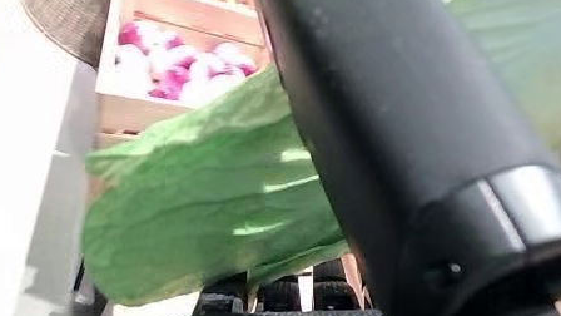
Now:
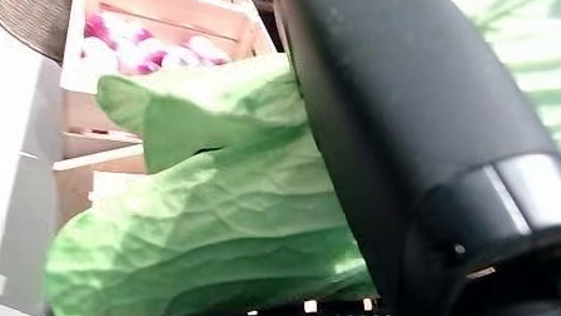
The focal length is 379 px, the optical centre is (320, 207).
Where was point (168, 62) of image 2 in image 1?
[196, 67]
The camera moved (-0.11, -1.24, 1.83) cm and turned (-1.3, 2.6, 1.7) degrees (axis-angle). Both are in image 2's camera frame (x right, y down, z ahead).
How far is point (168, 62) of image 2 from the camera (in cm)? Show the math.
Match in image 1: (196, 67)
Lens distortion: small
Without the rotation = (196, 67) rotated by (1.3, -2.6, -1.7) degrees = (171, 59)
Parallax in x = 171 - 168 = 3 px, too small to triangulate
Depth by eye ≈ 79.1 cm
